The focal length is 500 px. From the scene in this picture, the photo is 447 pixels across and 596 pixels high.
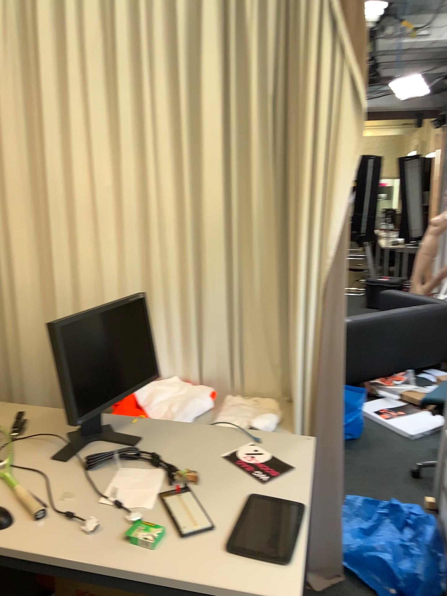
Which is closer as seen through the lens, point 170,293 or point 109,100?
point 109,100

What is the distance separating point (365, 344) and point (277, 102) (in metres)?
2.67

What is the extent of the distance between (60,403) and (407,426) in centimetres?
242

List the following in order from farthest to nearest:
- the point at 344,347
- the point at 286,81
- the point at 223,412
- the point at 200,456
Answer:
the point at 344,347
the point at 223,412
the point at 286,81
the point at 200,456

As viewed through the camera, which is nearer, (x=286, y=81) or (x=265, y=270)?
(x=286, y=81)

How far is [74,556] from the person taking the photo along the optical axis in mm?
1248

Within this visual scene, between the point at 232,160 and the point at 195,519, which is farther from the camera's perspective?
the point at 232,160

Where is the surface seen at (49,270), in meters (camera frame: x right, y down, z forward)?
(-0.80, -0.10, 2.29)

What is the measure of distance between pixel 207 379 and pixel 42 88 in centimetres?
148

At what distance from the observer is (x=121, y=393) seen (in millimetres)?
1874

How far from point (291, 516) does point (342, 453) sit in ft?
6.31

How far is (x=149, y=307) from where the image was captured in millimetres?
2340

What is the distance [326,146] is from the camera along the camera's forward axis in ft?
6.01

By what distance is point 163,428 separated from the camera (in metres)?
1.95

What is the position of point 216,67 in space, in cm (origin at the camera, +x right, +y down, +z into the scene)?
(-2, -88, 194)

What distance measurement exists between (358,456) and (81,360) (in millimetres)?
2163

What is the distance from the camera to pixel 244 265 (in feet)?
7.04

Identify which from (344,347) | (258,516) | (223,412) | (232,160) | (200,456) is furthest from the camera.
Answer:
(344,347)

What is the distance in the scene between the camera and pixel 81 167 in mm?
2129

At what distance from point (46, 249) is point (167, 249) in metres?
0.56

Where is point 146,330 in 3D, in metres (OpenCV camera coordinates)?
(-0.31, 0.16, 2.03)

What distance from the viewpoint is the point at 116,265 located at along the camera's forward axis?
2.27 m

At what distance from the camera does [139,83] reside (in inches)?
79.9
